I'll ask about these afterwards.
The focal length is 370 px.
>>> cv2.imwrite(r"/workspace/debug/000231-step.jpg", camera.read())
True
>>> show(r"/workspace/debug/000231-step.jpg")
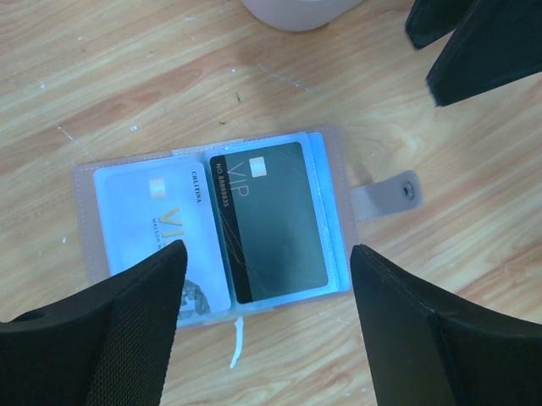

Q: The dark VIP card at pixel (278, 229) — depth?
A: 0.211 metres.
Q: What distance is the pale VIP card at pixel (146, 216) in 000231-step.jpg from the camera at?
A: 0.204 metres.
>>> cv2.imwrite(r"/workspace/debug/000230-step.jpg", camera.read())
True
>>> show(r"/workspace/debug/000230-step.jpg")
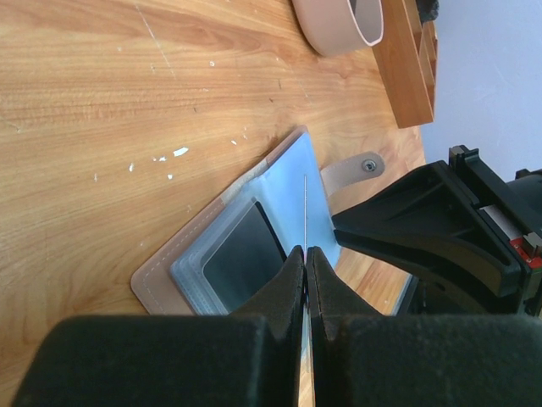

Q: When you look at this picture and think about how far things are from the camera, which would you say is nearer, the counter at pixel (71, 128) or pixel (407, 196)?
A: The counter at pixel (71, 128).
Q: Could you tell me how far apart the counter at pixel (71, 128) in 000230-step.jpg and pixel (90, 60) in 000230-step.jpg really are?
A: 0.027 metres.
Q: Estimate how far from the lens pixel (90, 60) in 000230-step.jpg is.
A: 0.135 metres.
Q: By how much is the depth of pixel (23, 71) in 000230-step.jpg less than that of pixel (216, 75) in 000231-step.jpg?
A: 0.105 metres.
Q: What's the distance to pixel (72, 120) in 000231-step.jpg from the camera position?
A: 0.212 metres.
